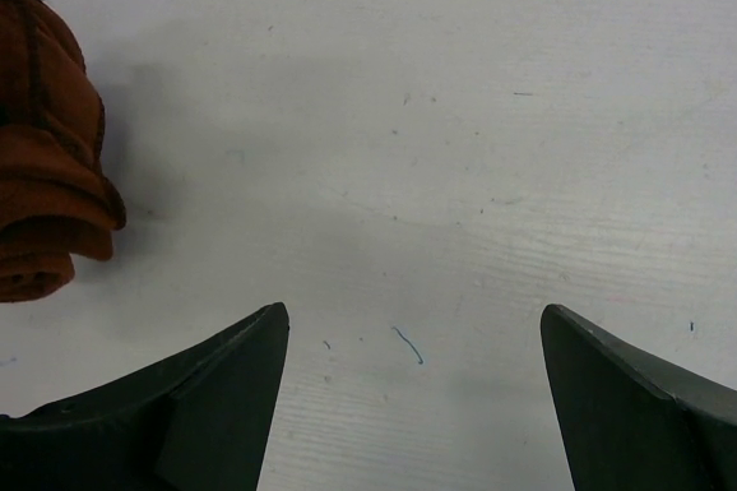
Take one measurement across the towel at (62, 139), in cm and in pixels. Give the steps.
Physical size ≈ 14.1 cm
Edges: (62, 22), (62, 286)
Size in pixels = 286 - 22 = 264 px
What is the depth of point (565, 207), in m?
0.251
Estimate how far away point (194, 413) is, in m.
0.088
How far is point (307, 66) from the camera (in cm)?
29.4
